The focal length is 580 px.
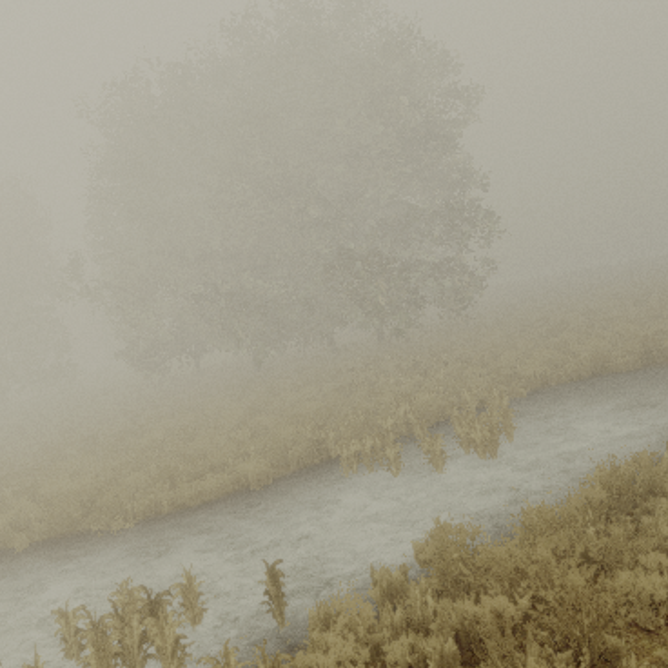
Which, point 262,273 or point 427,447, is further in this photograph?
point 262,273

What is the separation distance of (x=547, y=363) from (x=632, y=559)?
11003 mm

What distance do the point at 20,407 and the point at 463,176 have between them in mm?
32520

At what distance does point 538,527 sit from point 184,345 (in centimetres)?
2358

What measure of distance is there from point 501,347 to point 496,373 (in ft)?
15.5

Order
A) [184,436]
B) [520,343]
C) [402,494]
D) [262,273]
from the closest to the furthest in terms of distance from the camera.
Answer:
[402,494] → [184,436] → [520,343] → [262,273]

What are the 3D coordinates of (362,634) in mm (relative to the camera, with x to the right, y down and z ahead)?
(259, 2809, 5847)

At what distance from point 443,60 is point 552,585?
25334mm

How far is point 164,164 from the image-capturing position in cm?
2873

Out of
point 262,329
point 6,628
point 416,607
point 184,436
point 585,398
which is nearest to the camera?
point 416,607

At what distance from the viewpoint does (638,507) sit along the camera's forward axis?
810 cm

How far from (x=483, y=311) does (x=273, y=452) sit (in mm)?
24491

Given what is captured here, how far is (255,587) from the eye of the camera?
8.57 metres

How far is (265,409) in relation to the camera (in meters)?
19.5

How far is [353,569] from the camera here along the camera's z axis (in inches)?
332

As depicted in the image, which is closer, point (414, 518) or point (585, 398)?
point (414, 518)

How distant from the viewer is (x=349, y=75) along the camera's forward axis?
26810 mm

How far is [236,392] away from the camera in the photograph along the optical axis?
23.2 meters

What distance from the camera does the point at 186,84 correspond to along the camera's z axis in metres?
26.3

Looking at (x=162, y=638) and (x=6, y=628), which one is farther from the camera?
(x=6, y=628)

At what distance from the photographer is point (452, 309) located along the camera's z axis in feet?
91.6
